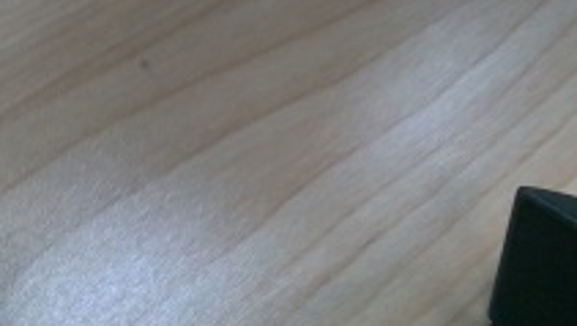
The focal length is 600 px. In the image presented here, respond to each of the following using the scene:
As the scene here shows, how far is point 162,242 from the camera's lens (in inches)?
3.98

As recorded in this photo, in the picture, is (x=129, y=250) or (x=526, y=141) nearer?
(x=129, y=250)

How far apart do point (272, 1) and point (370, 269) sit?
0.198 feet

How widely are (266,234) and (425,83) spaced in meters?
0.047

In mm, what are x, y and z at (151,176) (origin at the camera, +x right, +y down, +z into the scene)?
(-25, 2, 107)

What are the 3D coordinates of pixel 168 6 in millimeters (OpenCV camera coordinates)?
(-25, -32, 125)

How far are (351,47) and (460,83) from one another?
0.075 feet

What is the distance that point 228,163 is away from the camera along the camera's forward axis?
0.364 ft

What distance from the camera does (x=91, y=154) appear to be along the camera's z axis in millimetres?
106

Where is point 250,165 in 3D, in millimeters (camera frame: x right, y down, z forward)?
(-7, 1, 112)

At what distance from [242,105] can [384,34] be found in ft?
0.115

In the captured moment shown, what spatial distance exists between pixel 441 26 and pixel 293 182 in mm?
50

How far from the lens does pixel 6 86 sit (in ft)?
0.358

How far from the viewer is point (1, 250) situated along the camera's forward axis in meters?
0.095

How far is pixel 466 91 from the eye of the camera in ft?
0.422

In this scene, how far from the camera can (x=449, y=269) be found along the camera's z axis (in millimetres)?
110

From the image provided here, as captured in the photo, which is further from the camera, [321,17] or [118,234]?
[321,17]

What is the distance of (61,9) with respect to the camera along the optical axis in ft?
0.393

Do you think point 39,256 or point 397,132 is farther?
point 397,132

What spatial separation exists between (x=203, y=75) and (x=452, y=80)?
5.0cm

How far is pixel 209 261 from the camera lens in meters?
0.101
